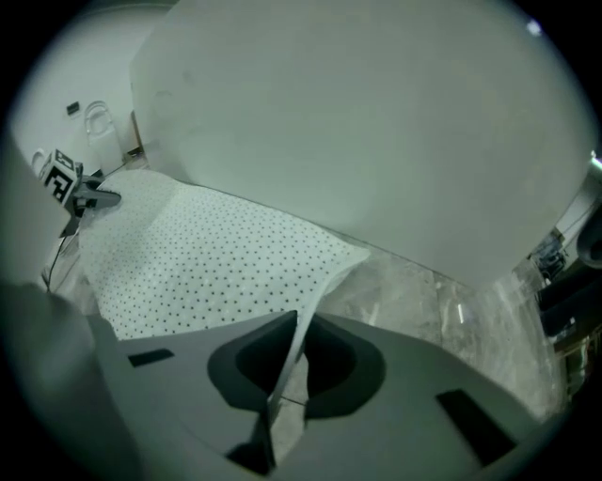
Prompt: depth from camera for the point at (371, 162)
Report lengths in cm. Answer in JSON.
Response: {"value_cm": 18.7}

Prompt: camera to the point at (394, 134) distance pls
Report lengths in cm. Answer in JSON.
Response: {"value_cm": 14.8}

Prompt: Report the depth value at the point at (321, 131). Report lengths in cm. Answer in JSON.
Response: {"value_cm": 18.5}

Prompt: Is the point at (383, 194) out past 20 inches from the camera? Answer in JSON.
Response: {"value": false}

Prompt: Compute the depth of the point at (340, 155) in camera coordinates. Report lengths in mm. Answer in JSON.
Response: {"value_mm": 200}

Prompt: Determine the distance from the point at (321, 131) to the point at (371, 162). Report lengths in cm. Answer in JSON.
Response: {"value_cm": 9.0}

